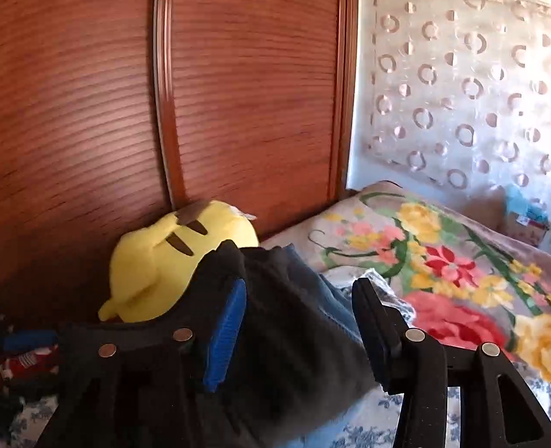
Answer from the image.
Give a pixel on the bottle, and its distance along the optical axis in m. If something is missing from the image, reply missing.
missing

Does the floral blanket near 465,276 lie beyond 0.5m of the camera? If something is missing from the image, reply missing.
yes

